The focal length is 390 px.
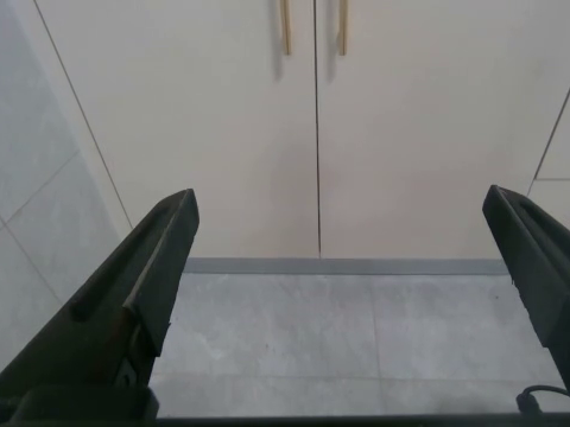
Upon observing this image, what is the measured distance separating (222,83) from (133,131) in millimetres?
196

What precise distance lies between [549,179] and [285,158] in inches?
19.77

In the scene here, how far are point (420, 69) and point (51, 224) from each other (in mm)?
653

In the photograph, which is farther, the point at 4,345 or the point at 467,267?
the point at 467,267

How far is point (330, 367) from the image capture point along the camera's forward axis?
2.674ft

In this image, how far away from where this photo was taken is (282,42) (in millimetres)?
577

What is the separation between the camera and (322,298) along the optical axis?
0.944 m

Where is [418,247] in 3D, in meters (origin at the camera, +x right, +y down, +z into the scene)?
(0.300, 0.076, 0.836)

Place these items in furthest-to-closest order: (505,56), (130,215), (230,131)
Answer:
(130,215), (230,131), (505,56)

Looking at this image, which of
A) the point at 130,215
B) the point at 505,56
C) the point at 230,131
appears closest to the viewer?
the point at 505,56

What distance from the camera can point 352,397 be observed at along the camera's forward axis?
2.499 feet

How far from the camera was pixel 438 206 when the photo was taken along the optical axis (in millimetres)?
754

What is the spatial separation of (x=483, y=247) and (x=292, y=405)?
0.531m

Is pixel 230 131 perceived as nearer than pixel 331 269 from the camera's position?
Yes

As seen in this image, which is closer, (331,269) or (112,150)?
(112,150)

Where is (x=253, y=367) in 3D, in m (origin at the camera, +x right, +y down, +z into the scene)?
(-0.066, 0.335, 0.834)

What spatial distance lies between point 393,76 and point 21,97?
0.569 m

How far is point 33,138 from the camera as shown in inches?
24.85

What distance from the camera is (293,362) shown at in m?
0.833

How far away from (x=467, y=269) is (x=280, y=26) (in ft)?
2.389

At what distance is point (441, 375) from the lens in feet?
2.540

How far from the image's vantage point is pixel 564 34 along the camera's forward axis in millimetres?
525

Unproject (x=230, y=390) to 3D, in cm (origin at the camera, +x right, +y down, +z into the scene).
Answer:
(-11.0, 37.0, 80.0)
